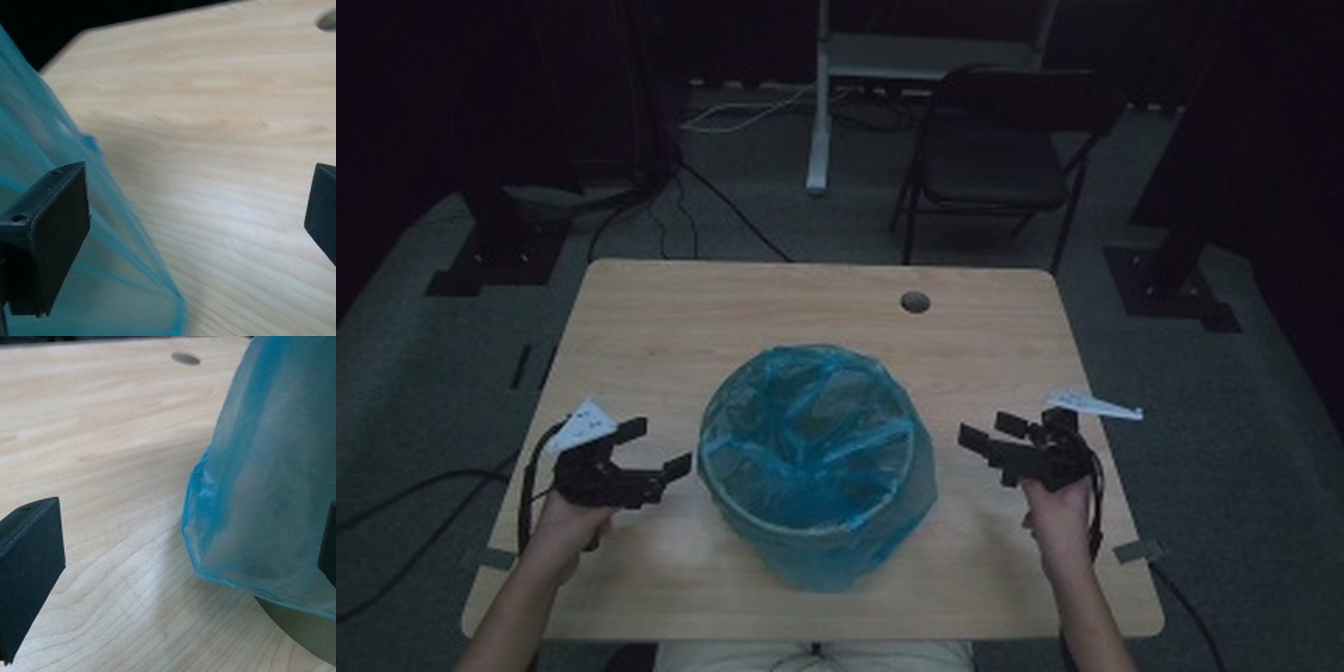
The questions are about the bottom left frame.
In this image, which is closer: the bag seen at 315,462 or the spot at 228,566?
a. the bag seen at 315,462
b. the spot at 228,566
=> a
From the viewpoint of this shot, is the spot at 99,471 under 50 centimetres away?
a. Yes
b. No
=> a
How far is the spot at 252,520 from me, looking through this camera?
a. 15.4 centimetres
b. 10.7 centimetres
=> a
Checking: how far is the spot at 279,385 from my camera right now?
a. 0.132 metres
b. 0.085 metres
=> a
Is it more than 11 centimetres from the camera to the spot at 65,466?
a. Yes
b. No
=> a
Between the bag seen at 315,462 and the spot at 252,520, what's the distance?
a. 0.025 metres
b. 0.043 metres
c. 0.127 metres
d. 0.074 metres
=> b
